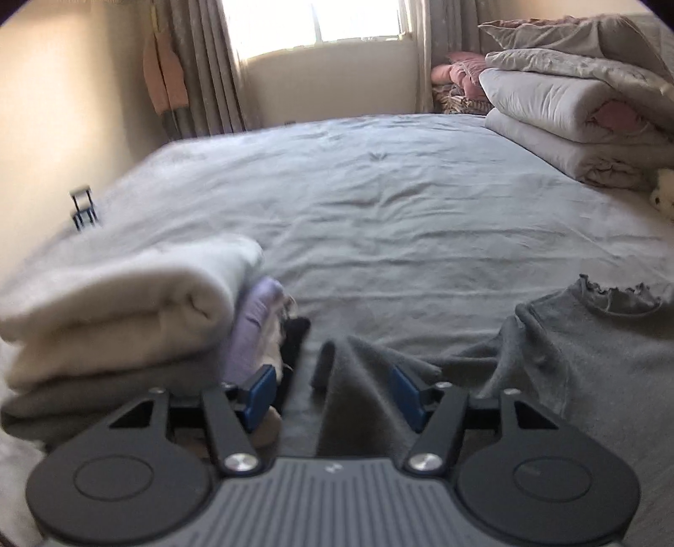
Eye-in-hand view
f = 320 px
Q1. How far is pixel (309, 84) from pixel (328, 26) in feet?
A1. 1.7

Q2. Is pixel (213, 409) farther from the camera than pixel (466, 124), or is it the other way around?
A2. pixel (466, 124)

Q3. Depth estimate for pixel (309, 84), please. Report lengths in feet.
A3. 6.1

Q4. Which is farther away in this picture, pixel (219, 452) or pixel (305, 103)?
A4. pixel (305, 103)

